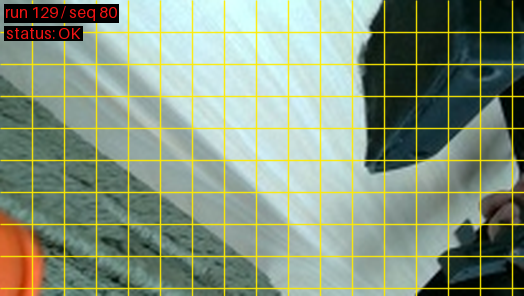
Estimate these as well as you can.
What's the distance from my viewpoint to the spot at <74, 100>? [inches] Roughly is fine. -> 10in
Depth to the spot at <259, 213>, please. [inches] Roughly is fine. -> 15in
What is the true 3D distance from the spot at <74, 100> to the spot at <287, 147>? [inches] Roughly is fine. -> 6in
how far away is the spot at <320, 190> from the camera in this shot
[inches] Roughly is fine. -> 16in
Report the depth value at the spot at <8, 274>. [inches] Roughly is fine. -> 10in
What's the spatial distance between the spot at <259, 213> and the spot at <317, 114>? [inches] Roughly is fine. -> 3in
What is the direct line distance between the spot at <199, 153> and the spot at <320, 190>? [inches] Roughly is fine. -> 5in
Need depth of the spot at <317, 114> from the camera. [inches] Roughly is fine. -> 15in
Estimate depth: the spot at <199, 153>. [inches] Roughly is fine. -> 13in
